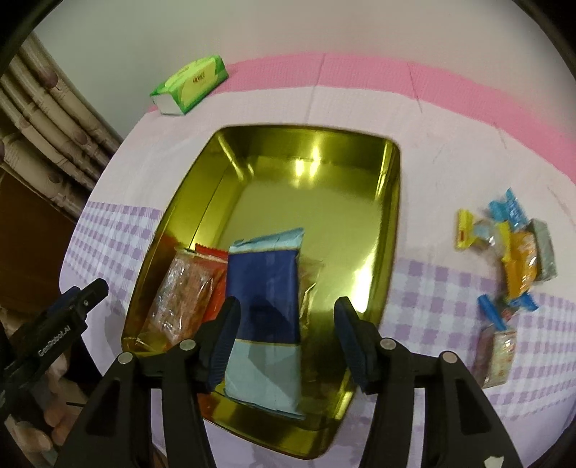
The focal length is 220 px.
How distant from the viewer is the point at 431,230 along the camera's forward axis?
208 millimetres

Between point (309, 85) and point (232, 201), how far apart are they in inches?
10.08

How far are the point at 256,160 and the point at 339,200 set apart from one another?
121 millimetres

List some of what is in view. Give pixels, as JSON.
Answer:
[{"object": "blue packet", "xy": [266, 284]}, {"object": "gold tin", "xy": [389, 202]}]

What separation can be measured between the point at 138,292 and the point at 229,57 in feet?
1.85

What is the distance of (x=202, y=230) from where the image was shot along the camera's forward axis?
0.803 ft

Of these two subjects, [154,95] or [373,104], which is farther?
[154,95]

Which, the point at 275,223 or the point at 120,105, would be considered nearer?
the point at 275,223

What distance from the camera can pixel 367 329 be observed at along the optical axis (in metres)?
0.09

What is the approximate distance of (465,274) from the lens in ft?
0.60

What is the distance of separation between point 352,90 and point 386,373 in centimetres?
39.2

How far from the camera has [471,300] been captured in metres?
0.17

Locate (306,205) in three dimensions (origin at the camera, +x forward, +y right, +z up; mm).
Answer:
(240, 22, 42)

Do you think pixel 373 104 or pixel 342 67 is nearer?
pixel 373 104

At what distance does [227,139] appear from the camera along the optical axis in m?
0.25

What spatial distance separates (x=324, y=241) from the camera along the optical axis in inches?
8.78

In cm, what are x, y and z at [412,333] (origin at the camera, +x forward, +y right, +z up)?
(18.0, 12.3, -8.8)

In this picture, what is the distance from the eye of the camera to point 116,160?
0.39 metres
